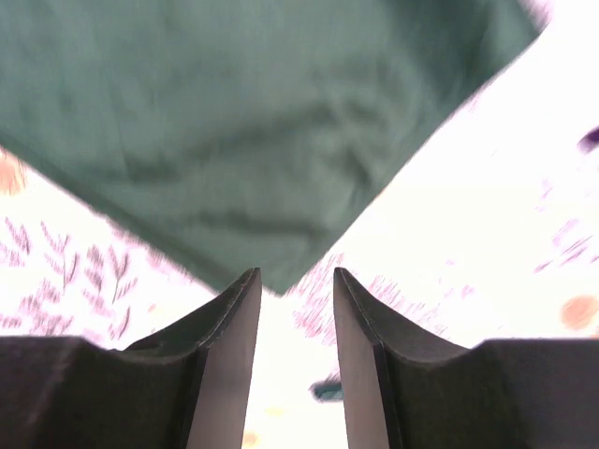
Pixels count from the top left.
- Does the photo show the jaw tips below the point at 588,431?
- no
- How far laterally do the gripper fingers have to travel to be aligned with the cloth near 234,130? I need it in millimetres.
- 36 mm left
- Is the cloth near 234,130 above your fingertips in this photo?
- yes
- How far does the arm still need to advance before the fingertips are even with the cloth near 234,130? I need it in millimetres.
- 94 mm
